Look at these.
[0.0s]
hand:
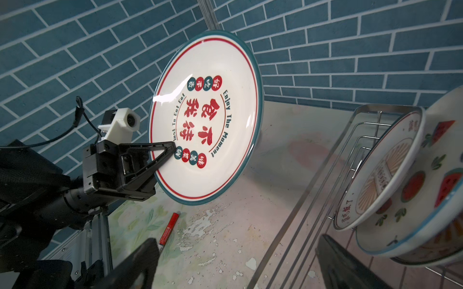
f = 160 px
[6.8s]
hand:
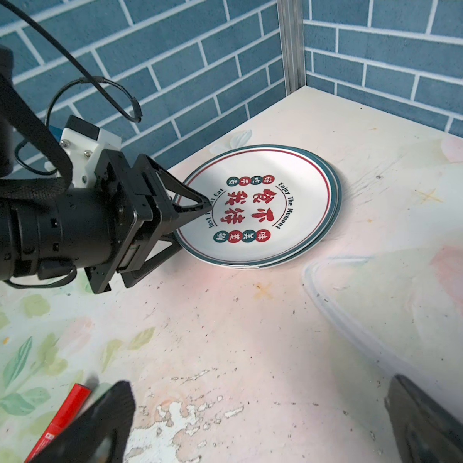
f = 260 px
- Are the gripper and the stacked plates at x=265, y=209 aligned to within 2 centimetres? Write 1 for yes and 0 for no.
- 0
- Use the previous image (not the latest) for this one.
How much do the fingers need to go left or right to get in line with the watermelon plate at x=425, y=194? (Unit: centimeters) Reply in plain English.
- The arm's lateral step to align the jaws with the watermelon plate at x=425, y=194 is 19.1 centimetres right.
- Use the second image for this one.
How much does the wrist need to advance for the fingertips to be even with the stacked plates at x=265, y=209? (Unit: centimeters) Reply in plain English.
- For the fingertips to be even with the stacked plates at x=265, y=209, the arm must advance 25.7 centimetres.
